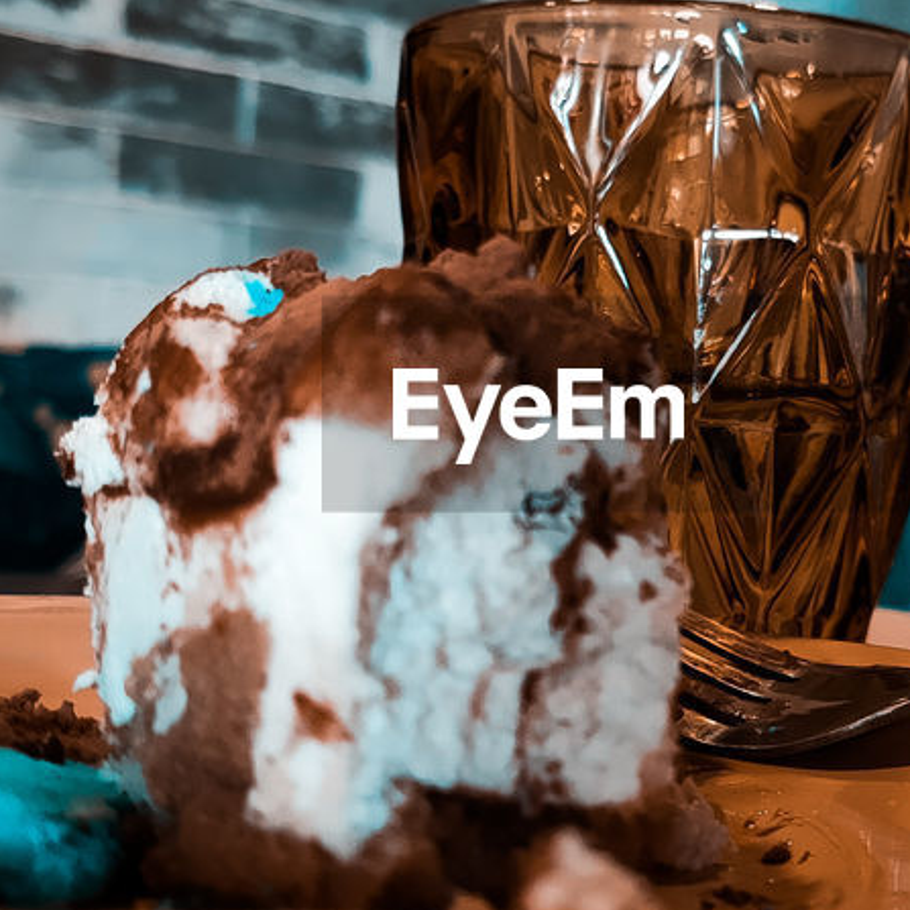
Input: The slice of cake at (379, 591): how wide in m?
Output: 0.061
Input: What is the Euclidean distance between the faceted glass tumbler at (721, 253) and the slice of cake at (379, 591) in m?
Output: 0.175
